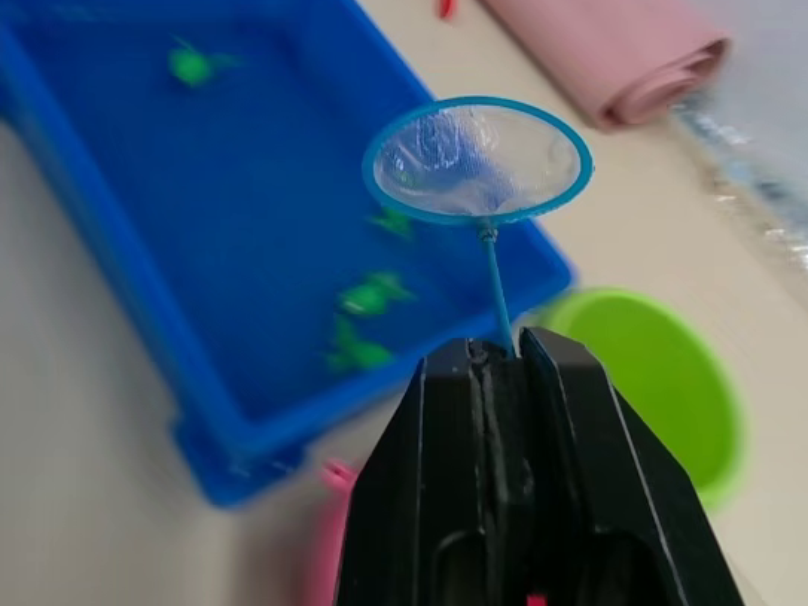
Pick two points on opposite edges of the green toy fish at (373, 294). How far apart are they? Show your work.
True span ≈ 2.0 cm
Opposite edges: (366, 280), (383, 313)
Span in the image = √((383 − 366)² + (313 − 280)²) = 37 px
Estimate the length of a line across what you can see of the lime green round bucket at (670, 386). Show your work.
True span ≈ 11.5 cm
Opposite edges: (585, 290), (740, 465)
Span in the image = √((740 − 585)² + (465 − 290)²) = 234 px
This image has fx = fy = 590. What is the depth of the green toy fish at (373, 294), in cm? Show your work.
Distance = focal length × true span / span in the image = 590 × 2.0 / 37 = 31.9 cm
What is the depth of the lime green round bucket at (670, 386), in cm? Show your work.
Distance = focal length × true span / span in the image = 590 × 11.5 / 234 = 29.0 cm
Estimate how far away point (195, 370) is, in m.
0.204
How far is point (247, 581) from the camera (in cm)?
23.6
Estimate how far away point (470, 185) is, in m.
0.189
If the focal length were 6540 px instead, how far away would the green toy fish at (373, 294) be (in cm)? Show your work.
Distance = focal length × true span / span in the image = 6540 × 2.0 / 37 = 353.5 cm
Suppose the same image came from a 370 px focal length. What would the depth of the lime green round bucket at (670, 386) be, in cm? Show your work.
Distance = focal length × true span / span in the image = 370 × 11.5 / 234 = 18.2 cm
